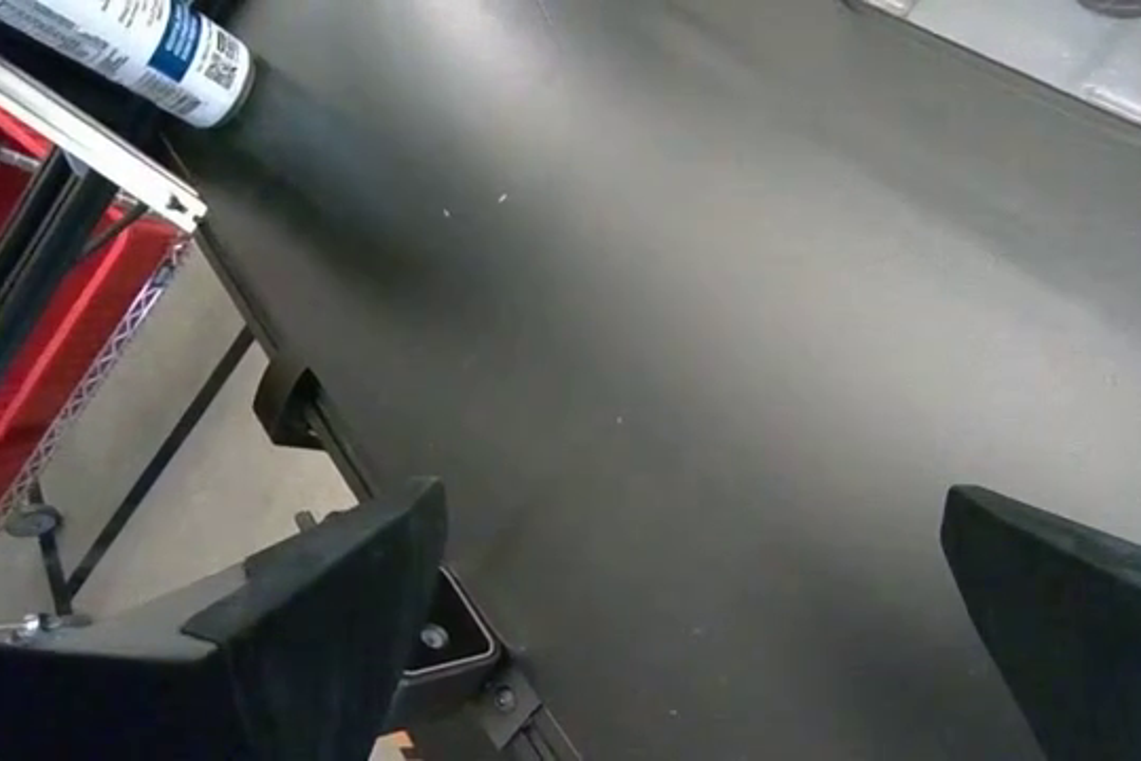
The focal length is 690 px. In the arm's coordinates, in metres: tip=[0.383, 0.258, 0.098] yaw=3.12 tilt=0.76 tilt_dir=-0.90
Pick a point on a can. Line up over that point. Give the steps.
Can: at (144, 41)
Going straight down, the gripper lands at: (854, 511)
Gap right in the picture ≈ -0.336 m
Gap up in the picture ≈ 0.247 m
Picture right, in the arm's axes = (cos(yaw), sin(yaw)) = (cos(3.12), sin(3.12)) = (-1.000, 0.022)
Picture up, in the arm's axes = (-sin(yaw), cos(yaw)) = (-0.022, -1.000)
Move = gap right * picture right + gap up * picture up = -0.336 * (-1.000, 0.022) + 0.247 * (-0.022, -1.000) = (0.331, -0.254) m
Target = tip + move = (0.383, 0.258) + (0.331, -0.254) = (0.714, 0.004) m
Distance to move = sqrt(0.331^2 + (-0.254)^2) = 0.417 m
Lined up already (within 0.02 m)? 0.417 >= 0.02, so no
